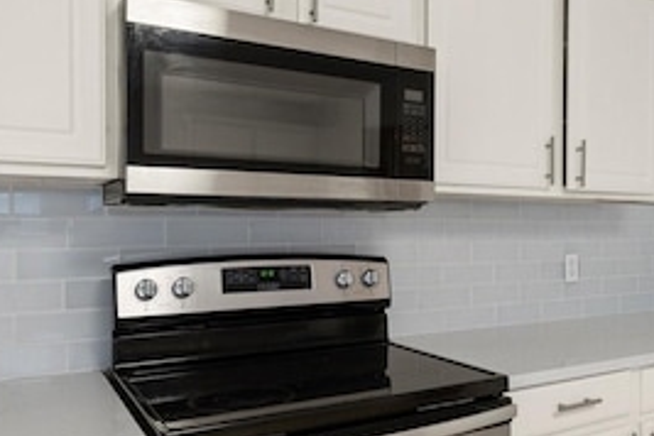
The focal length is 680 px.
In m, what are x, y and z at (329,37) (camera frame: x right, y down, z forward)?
(0.02, -0.42, 1.62)

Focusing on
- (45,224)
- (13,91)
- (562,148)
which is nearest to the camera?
(13,91)

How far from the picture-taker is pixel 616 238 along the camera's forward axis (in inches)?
103

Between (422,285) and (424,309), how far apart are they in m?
0.08

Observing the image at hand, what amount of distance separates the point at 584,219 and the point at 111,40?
1809mm

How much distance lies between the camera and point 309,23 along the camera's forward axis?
5.47ft

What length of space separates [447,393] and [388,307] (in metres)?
0.62

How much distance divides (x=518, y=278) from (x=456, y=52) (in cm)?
89

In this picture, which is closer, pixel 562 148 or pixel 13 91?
pixel 13 91

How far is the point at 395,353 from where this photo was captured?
1.86 m

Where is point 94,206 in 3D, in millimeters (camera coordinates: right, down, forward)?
(-547, -25, 1781)

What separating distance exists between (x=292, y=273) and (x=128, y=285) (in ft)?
1.33

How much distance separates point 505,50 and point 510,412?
106cm

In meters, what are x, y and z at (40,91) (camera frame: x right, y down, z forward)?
(-0.55, -0.25, 1.46)

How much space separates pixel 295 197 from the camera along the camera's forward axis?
1.58 metres

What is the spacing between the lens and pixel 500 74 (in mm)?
1972

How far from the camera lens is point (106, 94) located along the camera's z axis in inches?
59.8

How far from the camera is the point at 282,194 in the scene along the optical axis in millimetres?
1567

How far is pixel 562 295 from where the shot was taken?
2.48m

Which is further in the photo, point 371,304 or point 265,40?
point 371,304

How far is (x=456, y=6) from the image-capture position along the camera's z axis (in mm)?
1900

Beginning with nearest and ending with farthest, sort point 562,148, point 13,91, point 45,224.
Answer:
1. point 13,91
2. point 45,224
3. point 562,148
